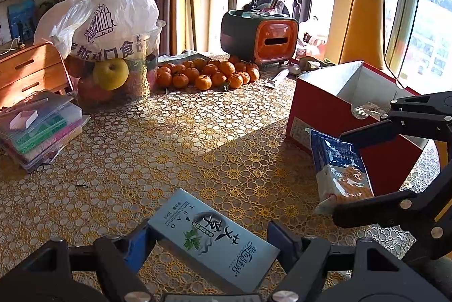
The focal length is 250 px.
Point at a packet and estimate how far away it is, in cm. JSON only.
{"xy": [341, 168], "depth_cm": 16.0}
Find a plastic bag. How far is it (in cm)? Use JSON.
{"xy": [113, 50], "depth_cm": 36.8}
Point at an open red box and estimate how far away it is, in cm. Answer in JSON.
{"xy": [332, 100], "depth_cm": 30.4}
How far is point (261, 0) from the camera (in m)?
1.599
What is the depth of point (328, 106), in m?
0.313
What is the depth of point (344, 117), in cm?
29.9
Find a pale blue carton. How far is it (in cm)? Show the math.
Location: (211, 239)
Opposite edges: (194, 270), (226, 217)
Size in the image = √((226 − 194)² + (270 − 217)²) = 62 px
True size ≈ 3.2 cm
Distance = focal length × true size ÷ size in the image = 250 × 3.2 ÷ 62 = 12.9 cm
